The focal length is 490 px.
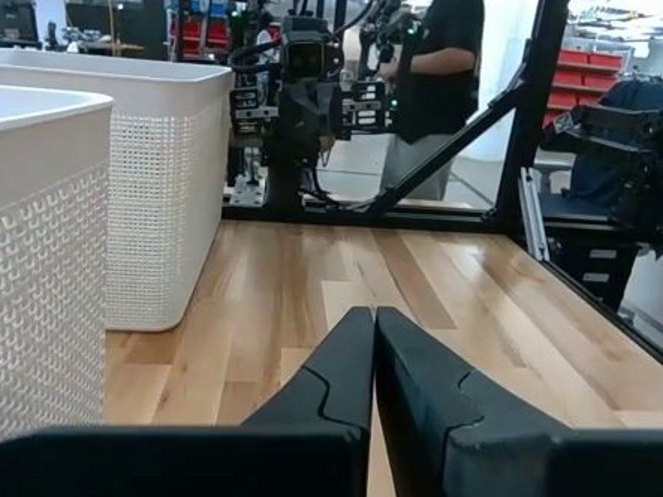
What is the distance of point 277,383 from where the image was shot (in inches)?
15.30

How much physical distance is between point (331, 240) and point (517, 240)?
31.0cm

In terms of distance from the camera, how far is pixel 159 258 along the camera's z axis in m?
0.40

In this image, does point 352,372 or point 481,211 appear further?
point 481,211

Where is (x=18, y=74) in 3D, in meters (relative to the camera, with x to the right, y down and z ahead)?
(-0.211, -0.118, 0.324)

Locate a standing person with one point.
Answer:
(442,41)

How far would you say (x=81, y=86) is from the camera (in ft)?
1.08

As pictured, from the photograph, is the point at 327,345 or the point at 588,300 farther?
the point at 588,300

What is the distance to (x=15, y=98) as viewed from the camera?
0.721ft

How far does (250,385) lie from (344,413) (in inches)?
13.38

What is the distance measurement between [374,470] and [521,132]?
2.030 ft

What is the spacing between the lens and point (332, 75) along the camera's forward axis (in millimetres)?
590

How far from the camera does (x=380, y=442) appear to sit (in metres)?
0.34

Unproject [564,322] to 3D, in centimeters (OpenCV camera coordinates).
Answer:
(25.8, 8.2, 53.2)

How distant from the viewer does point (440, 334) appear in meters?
0.48

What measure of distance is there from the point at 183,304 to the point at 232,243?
0.22 meters

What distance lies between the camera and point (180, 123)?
0.36 m

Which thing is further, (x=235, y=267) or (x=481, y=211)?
(x=481, y=211)
